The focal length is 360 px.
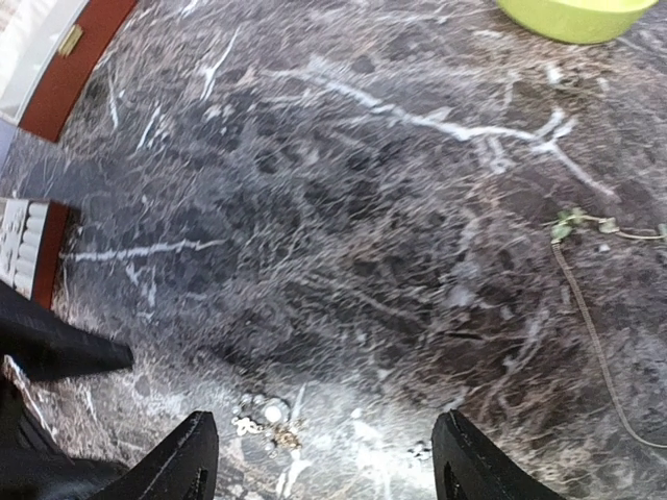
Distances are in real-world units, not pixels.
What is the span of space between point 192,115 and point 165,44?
118 mm

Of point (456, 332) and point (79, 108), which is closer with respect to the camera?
point (456, 332)

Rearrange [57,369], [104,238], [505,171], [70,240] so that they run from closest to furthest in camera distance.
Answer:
[57,369], [505,171], [104,238], [70,240]

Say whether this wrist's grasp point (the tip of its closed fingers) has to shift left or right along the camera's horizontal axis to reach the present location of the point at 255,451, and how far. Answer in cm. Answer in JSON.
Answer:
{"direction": "left", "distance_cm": 3.9}

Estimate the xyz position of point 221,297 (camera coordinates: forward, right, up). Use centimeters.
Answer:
(20.4, -6.0, -2.7)

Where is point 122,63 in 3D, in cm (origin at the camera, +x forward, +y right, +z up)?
(30.7, -21.7, 20.3)

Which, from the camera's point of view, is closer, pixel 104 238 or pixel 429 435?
pixel 429 435

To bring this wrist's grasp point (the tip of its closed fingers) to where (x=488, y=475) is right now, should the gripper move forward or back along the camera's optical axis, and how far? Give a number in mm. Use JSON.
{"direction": "back", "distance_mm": 32}

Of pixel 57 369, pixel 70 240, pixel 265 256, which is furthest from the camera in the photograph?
pixel 70 240

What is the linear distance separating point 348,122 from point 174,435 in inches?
6.92

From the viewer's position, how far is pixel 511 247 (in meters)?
0.153

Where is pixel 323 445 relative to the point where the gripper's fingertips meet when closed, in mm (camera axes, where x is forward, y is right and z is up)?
(74, -1, -49)

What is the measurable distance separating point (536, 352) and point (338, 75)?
0.189 meters

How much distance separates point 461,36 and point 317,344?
0.645ft

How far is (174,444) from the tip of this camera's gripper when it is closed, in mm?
42

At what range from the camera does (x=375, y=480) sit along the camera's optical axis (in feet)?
0.506

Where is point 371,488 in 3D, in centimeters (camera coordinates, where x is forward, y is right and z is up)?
(15.4, 2.4, -12.1)

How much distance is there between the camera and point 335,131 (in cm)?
19.6

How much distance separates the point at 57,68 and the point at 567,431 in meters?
0.540

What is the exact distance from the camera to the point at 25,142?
386mm

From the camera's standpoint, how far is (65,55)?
294mm

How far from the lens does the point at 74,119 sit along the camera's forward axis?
1.064 ft

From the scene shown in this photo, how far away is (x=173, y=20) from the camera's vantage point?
0.287 metres

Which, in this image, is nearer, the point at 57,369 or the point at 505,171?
the point at 57,369

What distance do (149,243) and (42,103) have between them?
0.870 ft

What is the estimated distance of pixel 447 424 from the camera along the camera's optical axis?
89 mm

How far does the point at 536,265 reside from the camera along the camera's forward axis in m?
0.147
